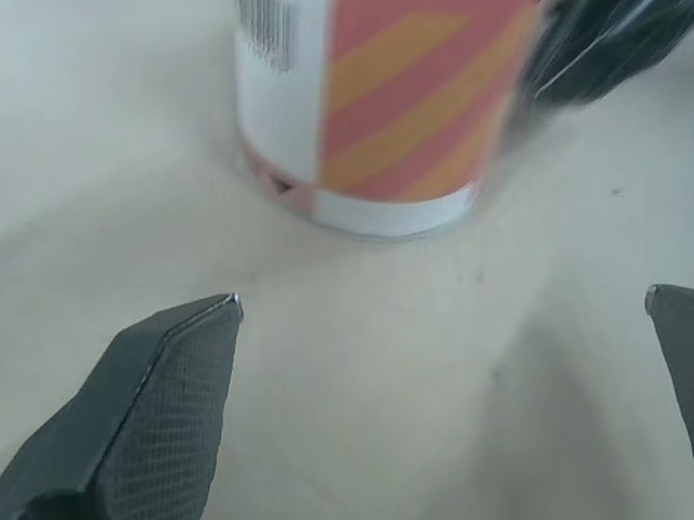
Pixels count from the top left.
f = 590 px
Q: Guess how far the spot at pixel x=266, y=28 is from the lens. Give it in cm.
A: about 11.8 cm
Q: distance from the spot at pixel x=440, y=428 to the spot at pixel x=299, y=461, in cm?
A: about 2.7 cm
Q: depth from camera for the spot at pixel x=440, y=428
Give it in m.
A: about 0.109 m
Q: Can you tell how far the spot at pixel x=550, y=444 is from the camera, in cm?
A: about 10.7 cm
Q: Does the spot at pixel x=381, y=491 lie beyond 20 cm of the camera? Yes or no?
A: no
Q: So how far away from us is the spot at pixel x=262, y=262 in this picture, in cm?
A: about 13.4 cm
